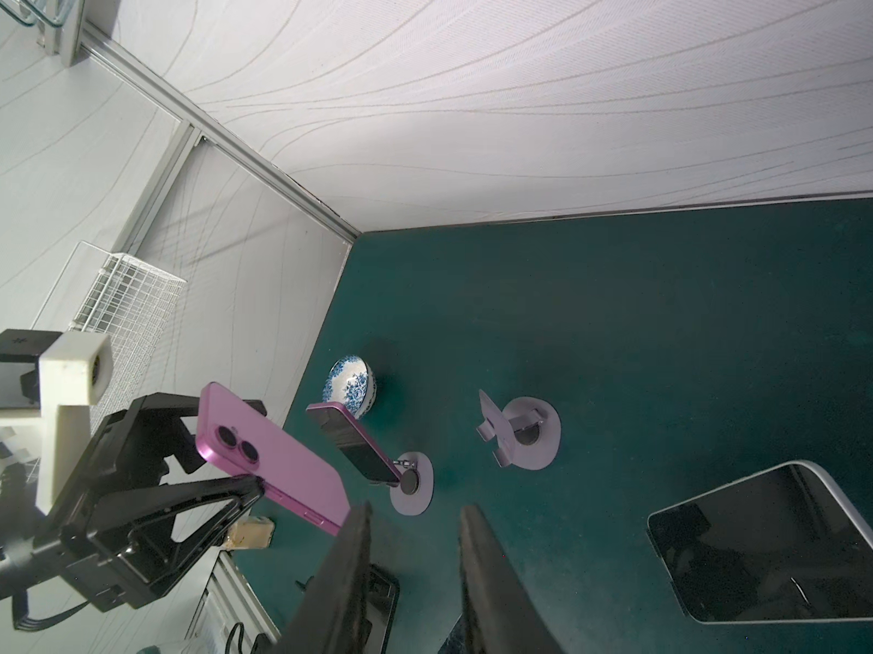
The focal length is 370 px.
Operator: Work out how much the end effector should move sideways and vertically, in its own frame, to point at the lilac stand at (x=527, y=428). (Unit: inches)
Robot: Right: 5.8 in; down: 9.1 in
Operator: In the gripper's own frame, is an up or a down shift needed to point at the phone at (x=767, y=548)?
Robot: Down
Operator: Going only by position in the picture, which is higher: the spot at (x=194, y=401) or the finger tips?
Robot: The spot at (x=194, y=401)
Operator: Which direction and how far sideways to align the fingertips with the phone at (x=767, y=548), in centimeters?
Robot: Right: 23.4 cm
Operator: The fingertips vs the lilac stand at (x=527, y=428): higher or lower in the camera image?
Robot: Lower
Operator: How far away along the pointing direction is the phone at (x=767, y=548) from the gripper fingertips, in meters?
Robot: 0.091 m
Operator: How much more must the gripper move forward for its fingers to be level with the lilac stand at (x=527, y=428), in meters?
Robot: 0.293 m
